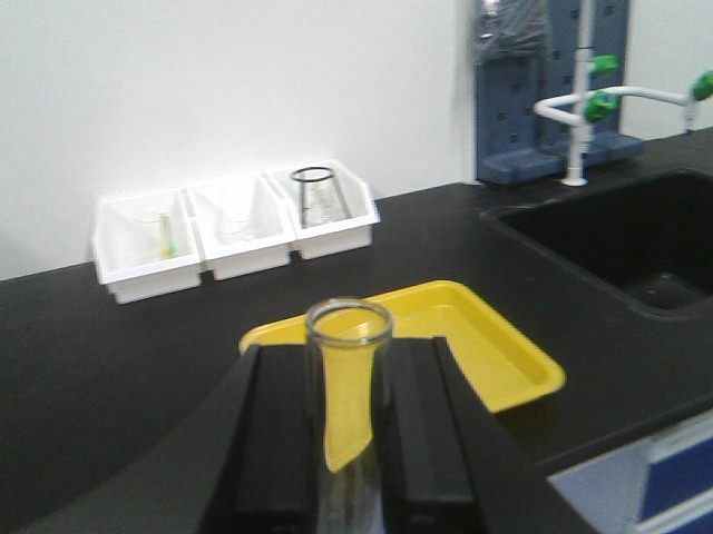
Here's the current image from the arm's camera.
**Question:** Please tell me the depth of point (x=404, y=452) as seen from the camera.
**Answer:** Approx. 8.6 cm

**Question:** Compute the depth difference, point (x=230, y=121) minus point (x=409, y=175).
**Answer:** Approx. -18.0 cm

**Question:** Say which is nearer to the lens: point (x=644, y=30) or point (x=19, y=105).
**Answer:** Point (x=19, y=105)

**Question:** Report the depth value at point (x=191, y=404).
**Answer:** Approx. 67.0 cm

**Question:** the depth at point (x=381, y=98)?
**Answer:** Approx. 115.6 cm

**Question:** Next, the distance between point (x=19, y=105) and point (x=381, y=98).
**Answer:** Approx. 66.9 cm

